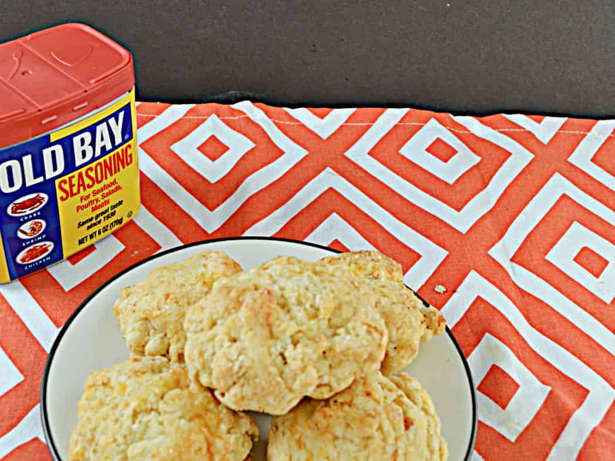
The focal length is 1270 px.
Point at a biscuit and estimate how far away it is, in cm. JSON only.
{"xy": [282, 336], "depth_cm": 40.3}
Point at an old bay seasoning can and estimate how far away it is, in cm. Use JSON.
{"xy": [34, 149], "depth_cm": 48.2}
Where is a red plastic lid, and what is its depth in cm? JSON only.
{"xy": [24, 88], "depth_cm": 48.2}
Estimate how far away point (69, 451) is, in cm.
42.3
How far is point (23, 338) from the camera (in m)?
0.506
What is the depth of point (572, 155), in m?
0.611
